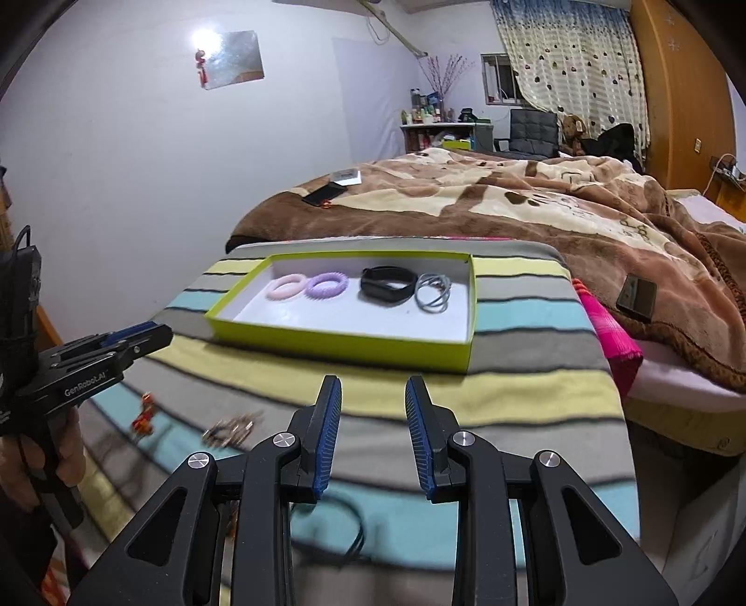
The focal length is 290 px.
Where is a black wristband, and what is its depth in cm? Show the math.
Location: (374, 280)
Endpoints: (361, 277), (414, 289)
Apparent size = √((414 − 361)² + (289 − 277)²) = 54 px
Actual size ≈ 6.2 cm
Depth = focal length × actual size ÷ apparent size = 290 × 6.2 ÷ 54 = 33.3 cm
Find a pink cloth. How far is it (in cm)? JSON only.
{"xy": [615, 350], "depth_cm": 29.2}
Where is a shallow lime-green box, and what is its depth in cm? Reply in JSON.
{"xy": [286, 333], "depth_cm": 25.1}
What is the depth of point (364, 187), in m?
0.947
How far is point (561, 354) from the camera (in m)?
0.209
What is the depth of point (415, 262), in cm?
33.8
